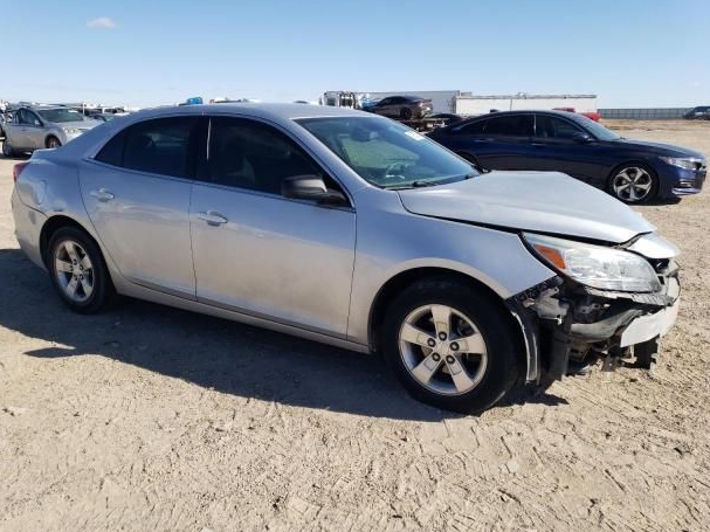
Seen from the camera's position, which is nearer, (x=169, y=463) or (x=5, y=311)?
(x=169, y=463)

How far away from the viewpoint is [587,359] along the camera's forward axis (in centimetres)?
328

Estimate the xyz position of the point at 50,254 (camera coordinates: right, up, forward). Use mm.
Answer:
(-2470, 95, 4979)

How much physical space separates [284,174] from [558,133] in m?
7.95

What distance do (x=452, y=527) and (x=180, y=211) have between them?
8.77ft

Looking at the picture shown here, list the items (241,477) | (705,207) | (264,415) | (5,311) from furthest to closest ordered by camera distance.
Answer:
1. (705,207)
2. (5,311)
3. (264,415)
4. (241,477)

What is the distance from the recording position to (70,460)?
2995 millimetres

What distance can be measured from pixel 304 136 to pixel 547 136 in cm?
782

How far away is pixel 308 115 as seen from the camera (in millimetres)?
4199

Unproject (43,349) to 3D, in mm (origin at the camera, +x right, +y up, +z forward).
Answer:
(-2192, -585, 4315)

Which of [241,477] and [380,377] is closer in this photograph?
[241,477]

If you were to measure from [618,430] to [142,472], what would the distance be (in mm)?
2413

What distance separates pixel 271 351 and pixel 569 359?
1.98 meters

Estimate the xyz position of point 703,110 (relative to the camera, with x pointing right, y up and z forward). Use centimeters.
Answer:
(4374, 1952, 7783)

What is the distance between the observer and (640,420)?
335 centimetres

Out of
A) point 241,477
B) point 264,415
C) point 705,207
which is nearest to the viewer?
point 241,477

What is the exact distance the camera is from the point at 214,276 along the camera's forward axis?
407 cm

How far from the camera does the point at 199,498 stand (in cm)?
271

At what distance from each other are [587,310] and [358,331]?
4.14 feet

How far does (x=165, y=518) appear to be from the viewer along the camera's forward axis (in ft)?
8.46

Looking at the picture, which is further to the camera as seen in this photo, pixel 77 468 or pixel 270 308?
pixel 270 308

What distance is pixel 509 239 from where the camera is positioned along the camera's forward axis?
3.19 metres

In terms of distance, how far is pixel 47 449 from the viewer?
309 centimetres
